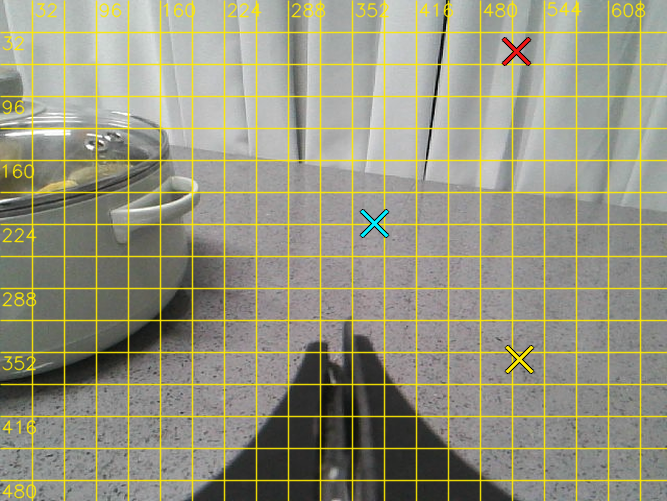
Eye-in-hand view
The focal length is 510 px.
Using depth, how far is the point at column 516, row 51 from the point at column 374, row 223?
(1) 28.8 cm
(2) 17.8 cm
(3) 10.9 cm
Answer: 1
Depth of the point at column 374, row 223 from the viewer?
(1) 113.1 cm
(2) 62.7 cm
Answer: 2
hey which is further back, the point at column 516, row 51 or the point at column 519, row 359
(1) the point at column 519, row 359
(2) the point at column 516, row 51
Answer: 2
